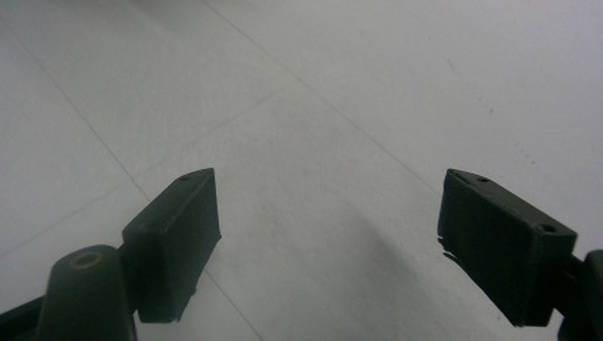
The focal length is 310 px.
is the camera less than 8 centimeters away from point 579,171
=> no
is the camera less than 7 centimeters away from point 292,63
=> no
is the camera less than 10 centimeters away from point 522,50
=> no
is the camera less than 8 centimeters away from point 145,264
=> yes
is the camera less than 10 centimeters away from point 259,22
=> no
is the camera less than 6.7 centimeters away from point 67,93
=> no
